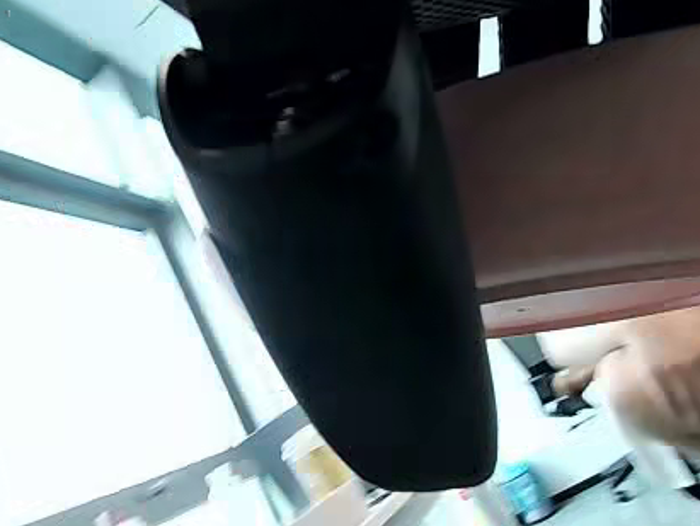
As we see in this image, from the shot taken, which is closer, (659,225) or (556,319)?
(659,225)

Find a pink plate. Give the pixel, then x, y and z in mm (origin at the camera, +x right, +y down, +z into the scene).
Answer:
[641,171], at (35, -11, 66)

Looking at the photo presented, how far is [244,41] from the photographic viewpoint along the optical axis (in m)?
0.049

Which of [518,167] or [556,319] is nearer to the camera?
[518,167]

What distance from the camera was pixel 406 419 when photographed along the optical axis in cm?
7.3

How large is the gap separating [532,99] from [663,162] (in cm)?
1.7

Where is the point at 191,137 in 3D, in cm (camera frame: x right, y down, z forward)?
(-1.6, -1.3, 5.0)

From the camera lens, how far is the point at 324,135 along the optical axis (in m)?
0.049

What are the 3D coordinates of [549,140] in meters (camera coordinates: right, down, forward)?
(0.024, -0.015, 0.067)

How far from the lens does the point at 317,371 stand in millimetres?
66

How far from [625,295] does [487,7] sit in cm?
18.3

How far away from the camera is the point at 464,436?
0.079 metres

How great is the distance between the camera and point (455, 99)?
0.070m

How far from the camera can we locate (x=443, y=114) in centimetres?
7.1

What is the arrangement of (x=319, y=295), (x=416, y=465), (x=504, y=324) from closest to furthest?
(x=319, y=295), (x=416, y=465), (x=504, y=324)

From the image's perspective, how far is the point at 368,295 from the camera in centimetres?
5.9

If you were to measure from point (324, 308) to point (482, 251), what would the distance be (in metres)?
0.026

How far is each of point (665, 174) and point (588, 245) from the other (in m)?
0.012

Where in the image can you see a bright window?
(62, 339)
